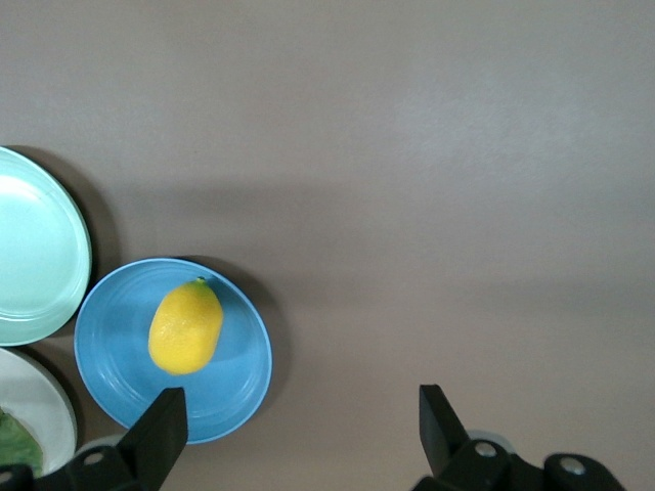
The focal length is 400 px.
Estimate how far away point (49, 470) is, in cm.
43.4
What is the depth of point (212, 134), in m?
0.368
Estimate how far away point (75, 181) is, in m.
0.383
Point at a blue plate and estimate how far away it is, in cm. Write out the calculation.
Position in the image: (237, 373)
Edge pixels: (75, 324), (271, 371)
Apparent span = sqrt((271 - 75)^2 + (371 - 324)^2) = 202 px
True span: about 19.5 cm
Depth = focal length * true span / apparent span = 400 * 19.5 / 202 = 38.6 cm
